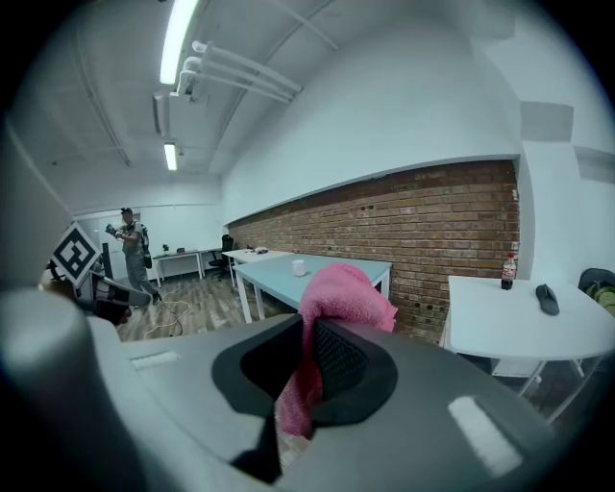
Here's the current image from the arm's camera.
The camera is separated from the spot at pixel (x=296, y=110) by 1325 millimetres.
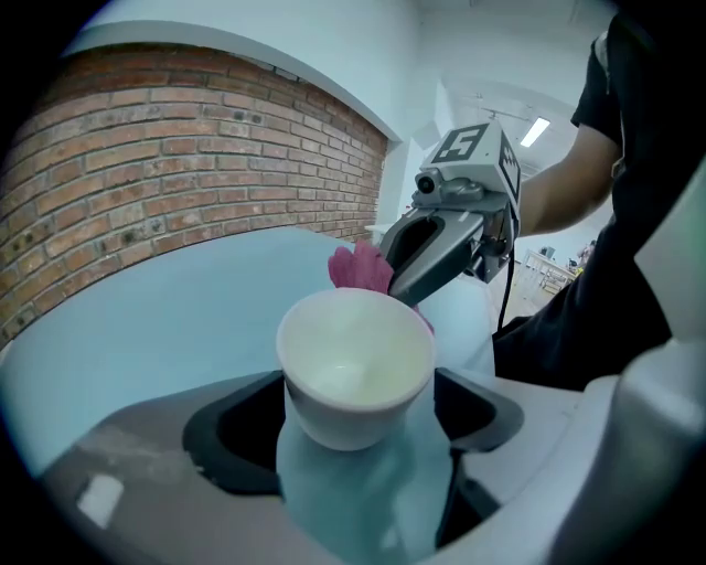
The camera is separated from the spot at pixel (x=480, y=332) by 229 millimetres.
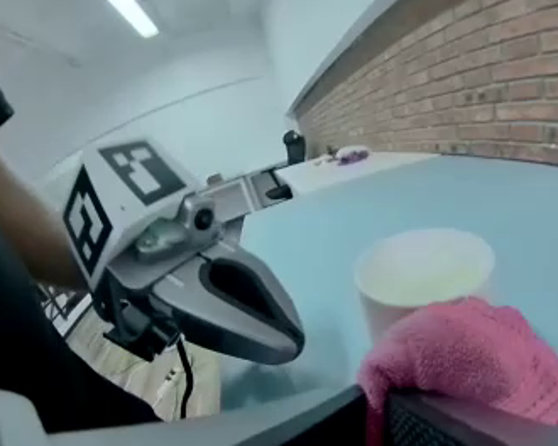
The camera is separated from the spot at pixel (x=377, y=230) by 395 millimetres.
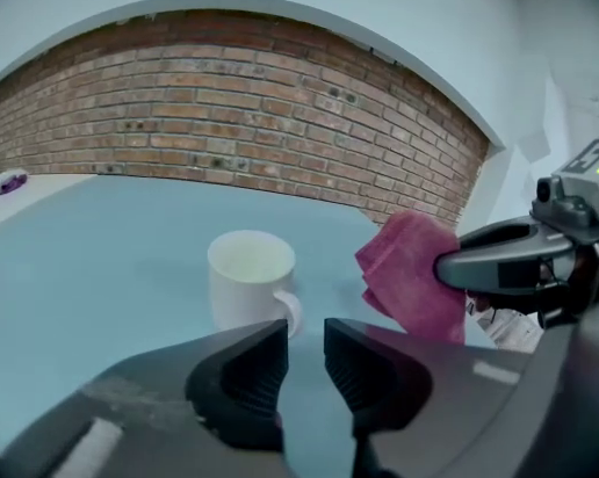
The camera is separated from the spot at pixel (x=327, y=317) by 220 millimetres.
